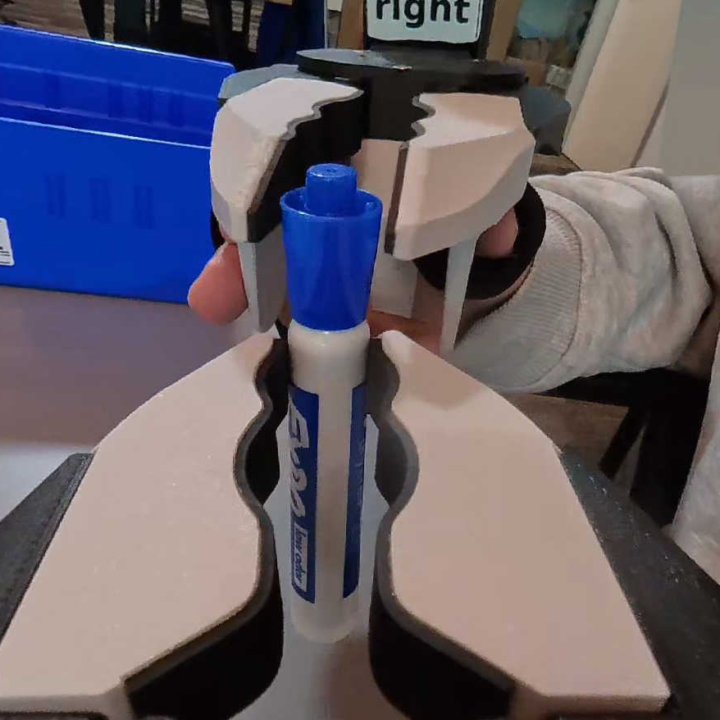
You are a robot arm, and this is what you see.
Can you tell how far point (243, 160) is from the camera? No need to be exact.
Roughly 128 millimetres.
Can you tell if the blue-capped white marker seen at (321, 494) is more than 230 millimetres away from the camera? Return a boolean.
False
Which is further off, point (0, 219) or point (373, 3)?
Point (0, 219).
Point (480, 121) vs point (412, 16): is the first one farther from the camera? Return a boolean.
False
